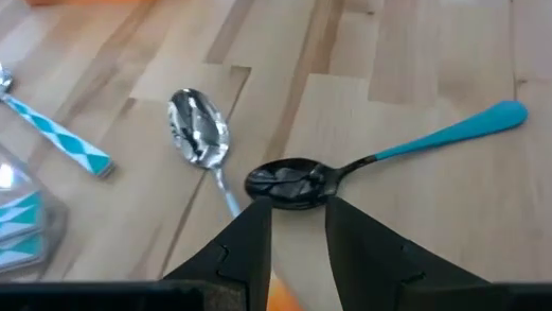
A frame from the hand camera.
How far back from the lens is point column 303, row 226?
18.7 cm

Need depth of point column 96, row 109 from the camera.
25.7 cm

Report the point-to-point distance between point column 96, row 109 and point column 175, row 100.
8.3 cm

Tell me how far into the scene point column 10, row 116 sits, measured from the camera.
26.6 cm

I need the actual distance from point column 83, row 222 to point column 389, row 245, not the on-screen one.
19.4 cm

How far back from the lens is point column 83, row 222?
20.4 cm

